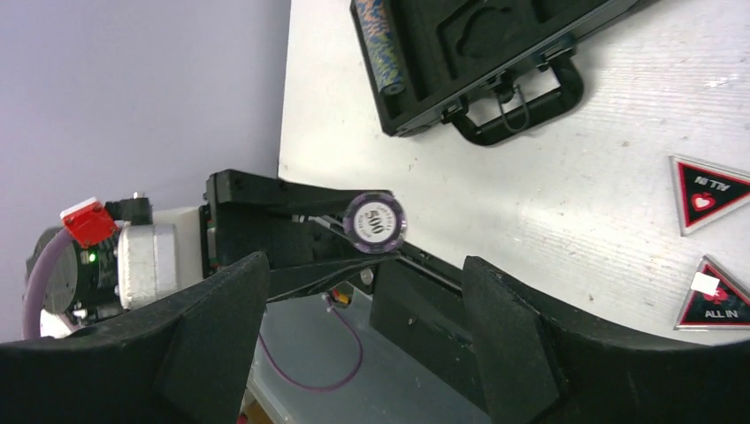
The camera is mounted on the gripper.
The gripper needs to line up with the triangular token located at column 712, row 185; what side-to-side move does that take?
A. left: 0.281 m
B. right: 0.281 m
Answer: B.
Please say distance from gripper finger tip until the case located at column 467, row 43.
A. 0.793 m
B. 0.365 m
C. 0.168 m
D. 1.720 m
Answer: B.
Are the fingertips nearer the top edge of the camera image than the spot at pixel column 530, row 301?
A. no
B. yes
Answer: B.
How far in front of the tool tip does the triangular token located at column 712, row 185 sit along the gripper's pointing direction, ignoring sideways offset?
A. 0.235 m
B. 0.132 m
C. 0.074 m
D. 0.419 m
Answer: B.
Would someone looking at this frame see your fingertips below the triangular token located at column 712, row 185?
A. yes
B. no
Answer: A.
